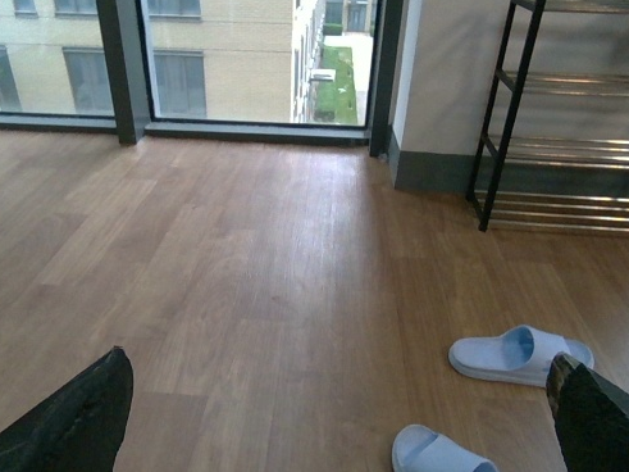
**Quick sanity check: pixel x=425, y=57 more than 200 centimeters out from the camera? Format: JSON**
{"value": false}

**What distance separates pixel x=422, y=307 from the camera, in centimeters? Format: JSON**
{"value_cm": 92.9}

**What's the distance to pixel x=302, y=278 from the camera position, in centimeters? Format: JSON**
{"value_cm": 99.2}

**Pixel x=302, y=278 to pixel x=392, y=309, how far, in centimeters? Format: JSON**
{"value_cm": 18.5}

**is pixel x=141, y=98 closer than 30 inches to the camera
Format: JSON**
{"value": false}

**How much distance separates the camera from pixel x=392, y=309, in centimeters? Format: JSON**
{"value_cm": 91.8}

